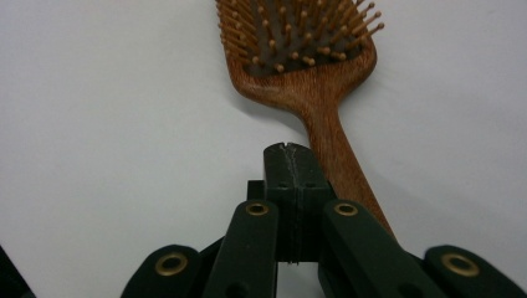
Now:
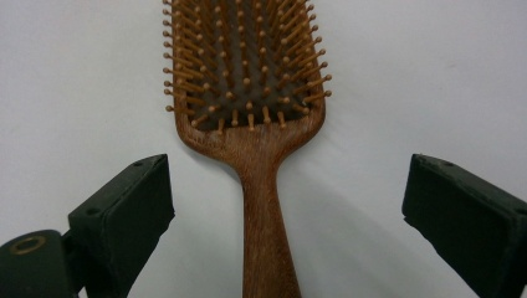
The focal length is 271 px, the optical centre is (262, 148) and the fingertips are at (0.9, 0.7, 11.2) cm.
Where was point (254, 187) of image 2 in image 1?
[319, 120]
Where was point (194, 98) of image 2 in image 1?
[249, 50]
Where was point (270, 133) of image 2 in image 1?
[326, 73]
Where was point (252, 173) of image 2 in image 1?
[315, 108]
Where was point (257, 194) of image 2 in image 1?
[323, 126]
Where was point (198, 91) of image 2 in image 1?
[250, 43]
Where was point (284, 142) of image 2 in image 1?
[341, 79]
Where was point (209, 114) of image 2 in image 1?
[264, 61]
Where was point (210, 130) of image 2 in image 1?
[266, 77]
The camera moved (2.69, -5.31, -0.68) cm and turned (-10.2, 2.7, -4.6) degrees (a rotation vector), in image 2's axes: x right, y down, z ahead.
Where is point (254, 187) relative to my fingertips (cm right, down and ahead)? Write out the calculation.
In image 1: (319, 120)
Lens distortion: small
With the camera's turn undone = (319, 120) rotated by (10.2, -2.7, 4.6) degrees = (312, 75)
Disparity in y = 75 − 187 = -112 px
Pixels from centre = 75 − 148 = -73 px
Depth = (focal length × move down − pixels from centre × move ahead) / disparity = (271 × (-5.31) − (-73) × (-0.68)) / (-112) = (-1439.01 − 49.64) / (-112) = -1488.65 / (-112) = 13.3 cm
Right of the camera = (x − centre x) × depth / focal length = (254 − 262) × 13.3 / 271 = -0.4 cm
Down from the camera = (y − centre y) × depth / focal length = (187 − 148) × 13.3 / 271 = 1.9 cm
From the fingertips = (right, down, depth) − fingertips = (-0.4, 1.9, 13.3) − (0.9, 0.7, 11.2) = (-1.3, 1.2, 2.1) cm
Is that point where the fingertips would close? no
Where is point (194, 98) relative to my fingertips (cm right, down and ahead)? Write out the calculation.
In image 1: (249, 50)
Lens distortion: small
With the camera's turn undone = (249, 50) rotated by (10.2, -2.7, 4.6) degrees = (245, -11)
Disparity in y = -11 − 98 = -109 px
Pixels from centre = -11 − 148 = -159 px
Depth = (focal length × move down − pixels from centre × move ahead) / disparity = (271 × (-5.31) − (-159) × (-0.68)) / (-109) = (-1439.01 − 108.12) / (-109) = -1547.13 / (-109) = 14.2 cm
Right of the camera = (x − centre x) × depth / focal length = (194 − 262) × 14.2 / 271 = -3.6 cm
Down from the camera = (y − centre y) × depth / focal length = (98 − 148) × 14.2 / 271 = -2.6 cm
From the fingertips = (right, down, depth) − fingertips = (-3.6, -2.6, 14.2) − (0.9, 0.7, 11.2) = (-4.5, -3.3, 3.0) cm
Is that point where the fingertips would close? no
